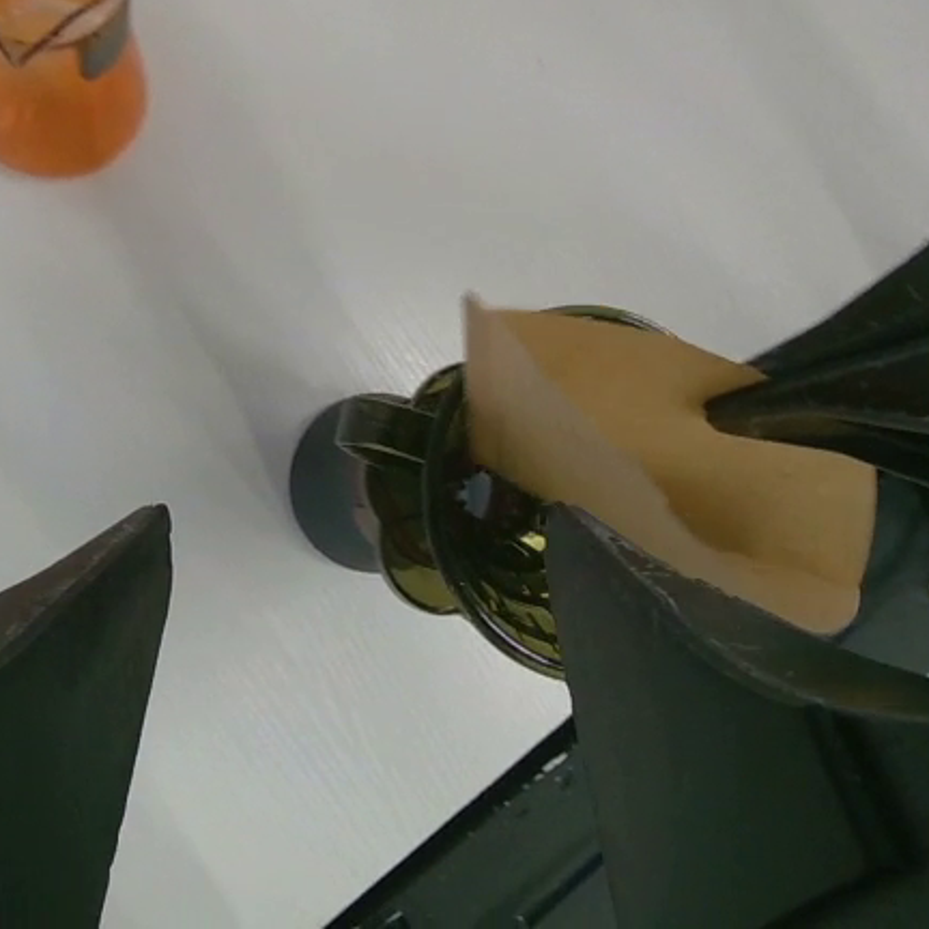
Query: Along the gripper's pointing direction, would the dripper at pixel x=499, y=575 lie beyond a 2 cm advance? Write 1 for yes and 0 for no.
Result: 1
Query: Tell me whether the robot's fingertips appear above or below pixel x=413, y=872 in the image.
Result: above
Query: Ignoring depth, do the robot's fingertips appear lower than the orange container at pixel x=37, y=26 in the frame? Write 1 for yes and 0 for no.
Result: 1
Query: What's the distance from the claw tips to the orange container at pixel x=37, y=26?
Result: approx. 25.9 cm
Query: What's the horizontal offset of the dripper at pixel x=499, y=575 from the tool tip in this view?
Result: 3.8 cm right
